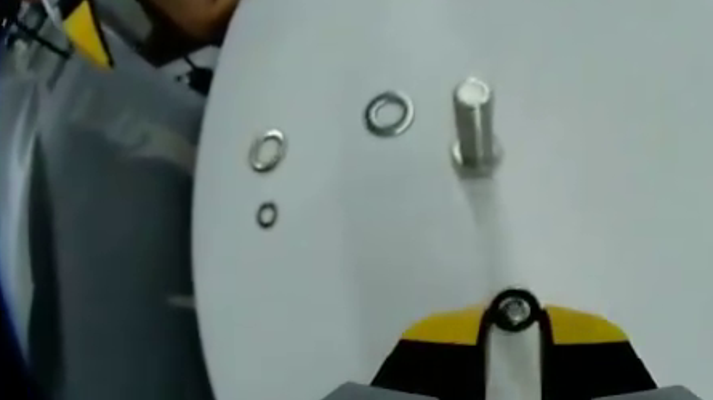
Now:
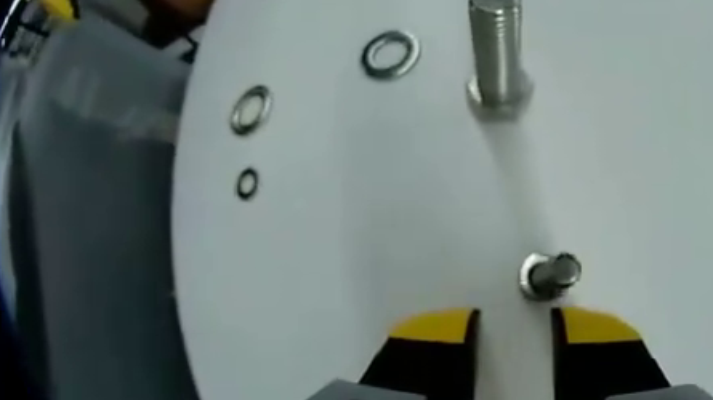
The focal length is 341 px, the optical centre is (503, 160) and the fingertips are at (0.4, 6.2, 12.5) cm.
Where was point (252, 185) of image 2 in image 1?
[271, 217]
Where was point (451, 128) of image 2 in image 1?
[436, 184]
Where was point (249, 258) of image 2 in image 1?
[268, 279]
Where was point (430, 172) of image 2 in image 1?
[420, 218]
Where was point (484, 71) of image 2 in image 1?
[465, 142]
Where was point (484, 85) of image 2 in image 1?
[465, 151]
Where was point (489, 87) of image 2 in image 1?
[469, 152]
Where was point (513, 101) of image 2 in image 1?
[489, 162]
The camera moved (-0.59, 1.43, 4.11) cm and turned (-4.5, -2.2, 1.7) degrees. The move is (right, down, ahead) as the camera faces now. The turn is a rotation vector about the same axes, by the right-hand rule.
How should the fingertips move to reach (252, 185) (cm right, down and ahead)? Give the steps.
Match in image 1: (271, 217)
Lens distortion: too large to triangulate
Depth by eye ≈ 15.5 cm
Right of the camera ≈ -14.3 cm
Down from the camera ≈ 1.4 cm
From the fingertips = (right, down, depth) - fingertips = (-14.3, 1.4, 15.5) - (0.4, 6.2, 12.5) = (-14.7, -4.8, 3.0) cm
Would the fingertips close on that exact spot? no
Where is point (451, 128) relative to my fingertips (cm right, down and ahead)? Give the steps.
Match in image 1: (436, 184)
Lens distortion: small
Without the rotation = (436, 184) rotated by (4.5, 2.2, -1.7) degrees = (450, 159)
Disparity in y = 159 - 128 = 31 px
Pixels from centre = 159 - 160 = -1 px
Depth = (focal length * move down - pixels from centre * move ahead) / disparity = (341 * 1.43 - (-1) * 4.11) / 31 = (487.63 - (-4.11)) / 31 = 491.74 / 31 = 15.9 cm
Right of the camera = (x - centre x) * depth / focal length = (451 - 503) * 15.9 / 341 = -2.4 cm
Down from the camera = (y - centre y) * depth / focal length = (128 - 160) * 15.9 / 341 = -1.5 cm
From the fingertips = (right, down, depth) - fingertips = (-2.4, -1.5, 15.9) - (0.4, 6.2, 12.5) = (-2.8, -7.7, 3.4) cm
Would the fingertips close on that exact spot? no
